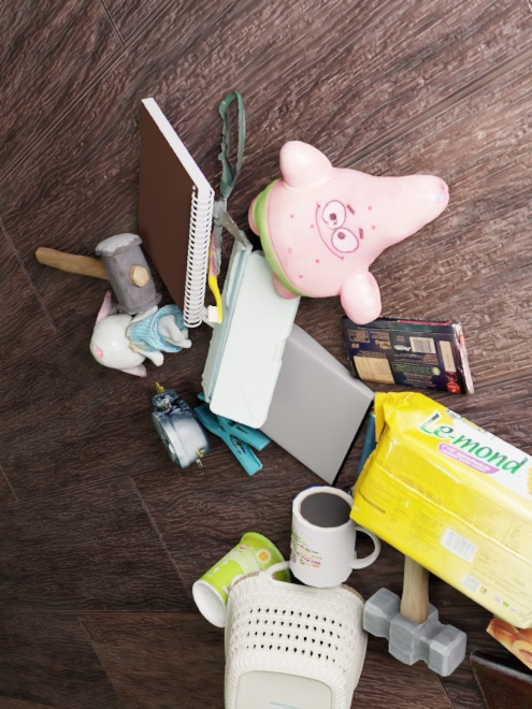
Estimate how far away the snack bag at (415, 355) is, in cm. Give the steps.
Edges: (346, 351), (467, 358)
Physical size ≈ 12.3 cm
Size in pixels = √((467 - 346)² + (358 - 351)²) = 121 px
Focal length ≈ 990 px
Depth = focal length · physical size / size in pixels = 990 · 12.3 / 121 = 100.6 cm
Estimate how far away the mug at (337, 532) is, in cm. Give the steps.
Edges: (325, 486), (325, 588)
Physical size ≈ 11.9 cm
Size in pixels = 588 - 486 = 102 px
Depth = focal length · physical size / size in pixels = 990 · 11.9 / 102 = 115.5 cm
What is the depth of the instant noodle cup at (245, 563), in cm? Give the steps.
Edges: (197, 607), (279, 550)
Physical size ≈ 13.7 cm
Size in pixels = √((279 - 197)² + (607 - 550)²) = 100 px
Depth = focal length · physical size / size in pixels = 990 · 13.7 / 100 = 135.6 cm
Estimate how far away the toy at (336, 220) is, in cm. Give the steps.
Edges: (279, 152), (445, 210)
Physical size ≈ 16.9 cm
Size in pixels = √((445 - 279)² + (210 - 152)²) = 176 px
Depth = focal length · physical size / size in pixels = 990 · 16.9 / 176 = 95.1 cm
